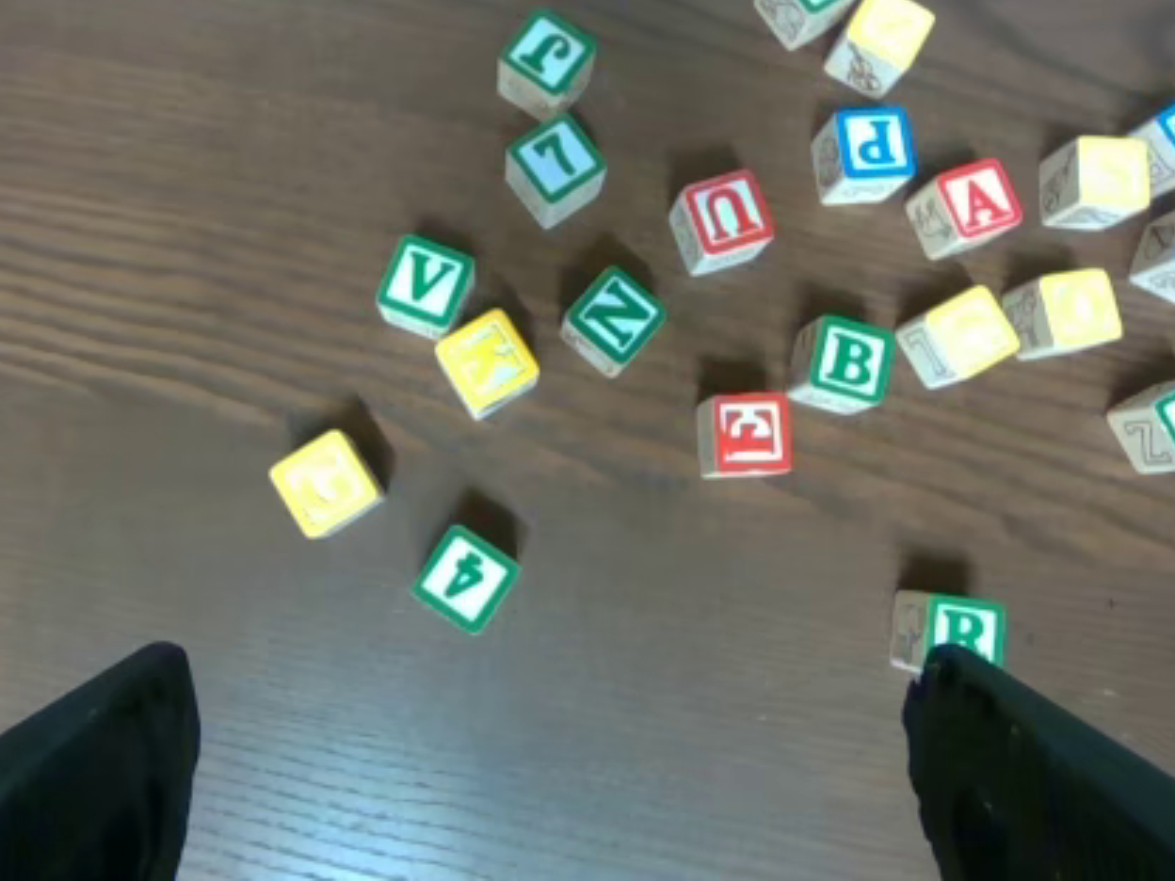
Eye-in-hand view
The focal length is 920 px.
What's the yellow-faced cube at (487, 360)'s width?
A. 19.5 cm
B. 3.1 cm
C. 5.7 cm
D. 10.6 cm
B
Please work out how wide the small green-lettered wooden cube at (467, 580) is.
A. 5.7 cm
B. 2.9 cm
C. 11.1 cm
B
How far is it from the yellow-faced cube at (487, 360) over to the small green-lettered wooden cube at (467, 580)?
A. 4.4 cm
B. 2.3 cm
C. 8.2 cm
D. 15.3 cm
C
